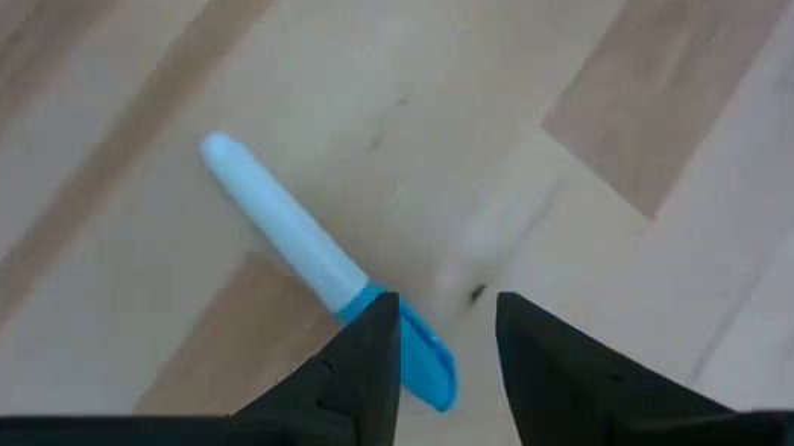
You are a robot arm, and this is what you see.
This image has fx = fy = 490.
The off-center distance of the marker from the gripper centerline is one inch left.
